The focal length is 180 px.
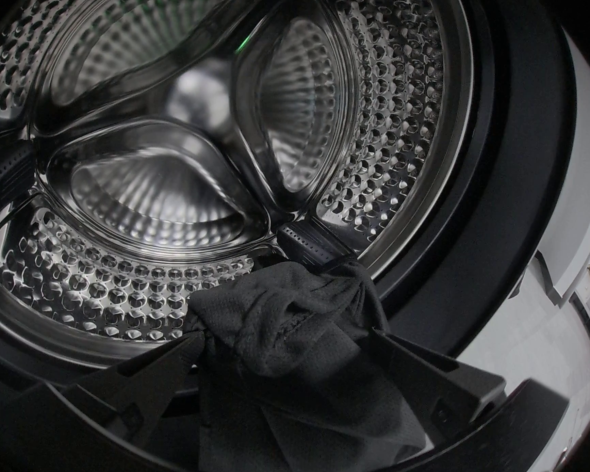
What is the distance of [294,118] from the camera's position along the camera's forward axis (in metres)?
0.251

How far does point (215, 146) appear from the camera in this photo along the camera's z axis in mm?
210

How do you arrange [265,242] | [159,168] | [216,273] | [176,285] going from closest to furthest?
1. [159,168]
2. [176,285]
3. [216,273]
4. [265,242]

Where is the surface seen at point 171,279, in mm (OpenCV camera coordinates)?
(-202, 71, 245)

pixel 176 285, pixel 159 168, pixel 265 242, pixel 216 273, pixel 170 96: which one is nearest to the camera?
pixel 170 96

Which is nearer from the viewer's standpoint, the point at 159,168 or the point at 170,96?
the point at 170,96

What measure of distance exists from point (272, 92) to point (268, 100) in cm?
1.4

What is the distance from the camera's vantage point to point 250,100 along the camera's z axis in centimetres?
19.1

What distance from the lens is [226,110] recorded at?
186 mm

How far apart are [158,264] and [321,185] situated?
33.0 centimetres

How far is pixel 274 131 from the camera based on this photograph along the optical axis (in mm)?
239

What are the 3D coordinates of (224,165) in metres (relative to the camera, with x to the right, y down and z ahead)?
(-0.099, -0.102, 0.232)

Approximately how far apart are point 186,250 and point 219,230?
0.070 m

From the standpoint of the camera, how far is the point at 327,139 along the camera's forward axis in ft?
0.957

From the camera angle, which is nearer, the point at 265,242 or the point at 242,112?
the point at 242,112

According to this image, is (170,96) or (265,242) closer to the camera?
(170,96)

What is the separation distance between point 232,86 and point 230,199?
16.3cm

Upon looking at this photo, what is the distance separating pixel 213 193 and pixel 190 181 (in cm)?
3.9

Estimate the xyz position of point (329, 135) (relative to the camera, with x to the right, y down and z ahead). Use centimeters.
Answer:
(6.2, -17.7, 28.7)

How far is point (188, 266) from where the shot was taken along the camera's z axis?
279mm

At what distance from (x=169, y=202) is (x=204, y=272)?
0.132 meters

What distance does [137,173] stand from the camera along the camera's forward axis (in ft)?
0.582

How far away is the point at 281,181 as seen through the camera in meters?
0.296
